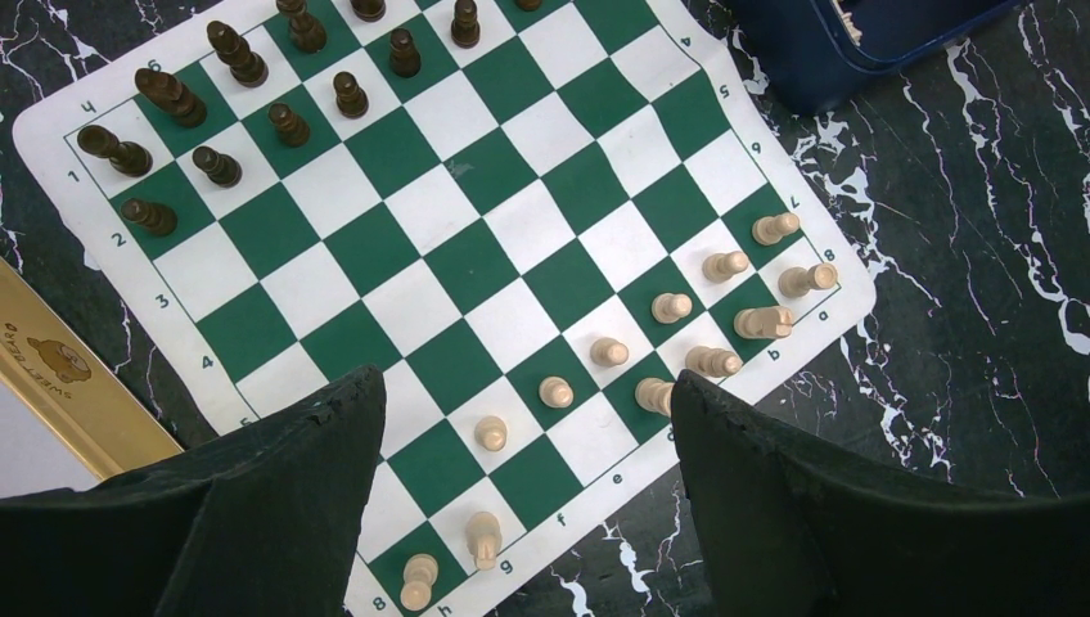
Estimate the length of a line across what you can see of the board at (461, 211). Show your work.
Actual size ≈ 33.4 cm
Opposite edges: (198, 403), (706, 34)
Size in the image = √((706 − 198)² + (403 − 34)²) = 628 px
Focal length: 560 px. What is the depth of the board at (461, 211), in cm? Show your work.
Distance = focal length × actual size / size in the image = 560 × 33.4 / 628 = 29.8 cm
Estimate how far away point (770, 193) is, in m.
0.314
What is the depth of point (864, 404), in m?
0.316
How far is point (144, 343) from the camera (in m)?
0.270
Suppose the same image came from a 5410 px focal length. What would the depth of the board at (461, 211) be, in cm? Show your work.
Distance = focal length × actual size / size in the image = 5410 × 33.4 / 628 = 287.7 cm
